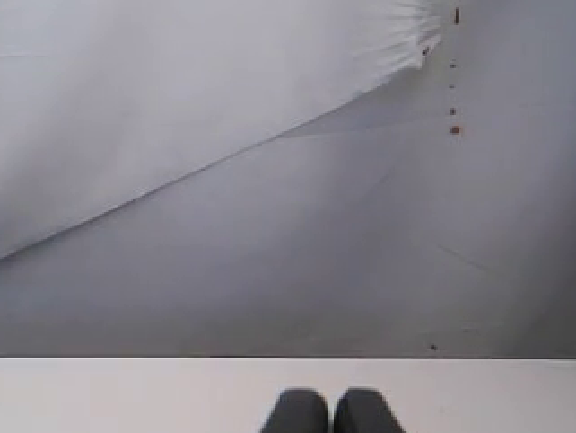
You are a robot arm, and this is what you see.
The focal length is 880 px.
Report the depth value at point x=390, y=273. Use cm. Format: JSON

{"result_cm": 82.1}

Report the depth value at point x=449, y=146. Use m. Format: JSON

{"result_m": 0.790}

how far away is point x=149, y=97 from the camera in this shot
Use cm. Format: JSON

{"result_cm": 77.3}

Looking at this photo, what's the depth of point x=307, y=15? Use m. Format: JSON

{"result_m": 0.758}

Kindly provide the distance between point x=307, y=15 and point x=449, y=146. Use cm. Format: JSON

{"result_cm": 17.0}

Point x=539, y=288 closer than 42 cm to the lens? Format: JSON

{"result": false}

